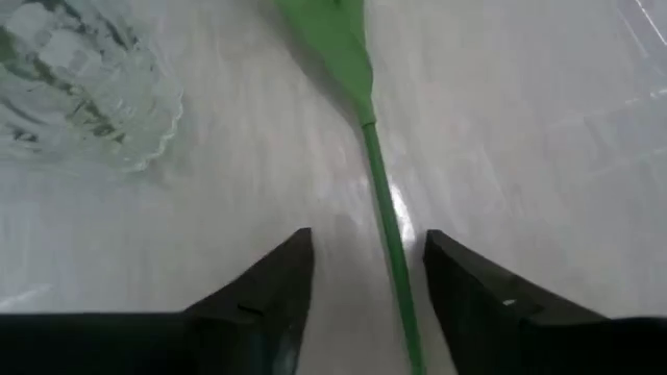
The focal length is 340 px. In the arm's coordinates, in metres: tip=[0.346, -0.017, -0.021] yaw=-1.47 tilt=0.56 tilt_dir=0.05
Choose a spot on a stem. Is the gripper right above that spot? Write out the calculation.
Stem: at (388, 225)
Going straight down, the gripper lands at: (370, 246)
Offset right in the picture ≈ 0.002 m
Offset up in the picture ≈ 0.005 m
Picture right, in the arm's axes = (cos(yaw), sin(yaw)) = (cos(-1.47), sin(-1.47)) = (0.101, -0.995)
Picture up, in the arm's axes = (-sin(yaw), cos(yaw)) = (0.995, 0.101)
Move = offset right · picture right + offset up · picture up = 0.002 · (0.101, -0.995) + 0.005 · (0.995, 0.101) = (0.005, -0.001) m
Target = tip + move = (0.346, -0.017) + (0.005, -0.001) = (0.351, -0.018) m
Distance to move = √(0.005² + (-0.001)²) = 0.005 m
Lined up (within 0.02 m)? 0.005 < 0.02, so yes
